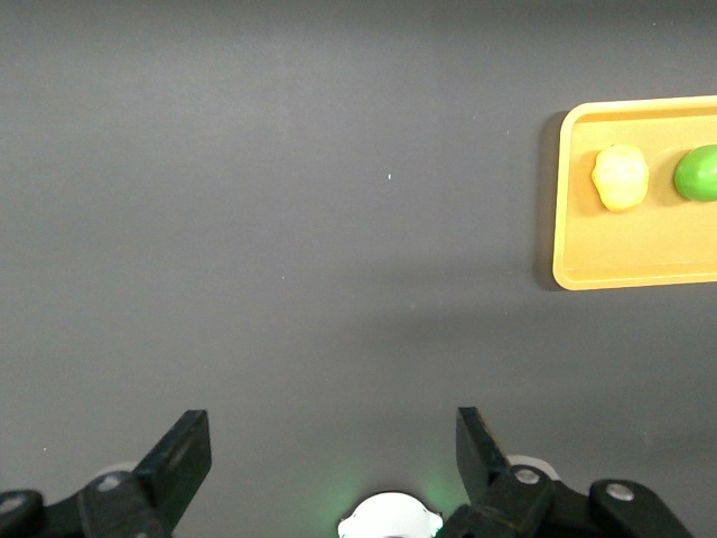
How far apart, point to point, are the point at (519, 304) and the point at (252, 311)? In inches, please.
That's roughly 16.4 in.
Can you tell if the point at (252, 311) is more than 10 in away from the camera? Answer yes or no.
yes
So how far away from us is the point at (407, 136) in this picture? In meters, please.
It's about 0.615 m away.
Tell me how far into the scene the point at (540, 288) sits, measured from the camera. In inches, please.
26.6 in from the camera.
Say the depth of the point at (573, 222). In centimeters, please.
Somewhere near 64.5 cm.
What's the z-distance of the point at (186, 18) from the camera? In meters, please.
0.572 m.
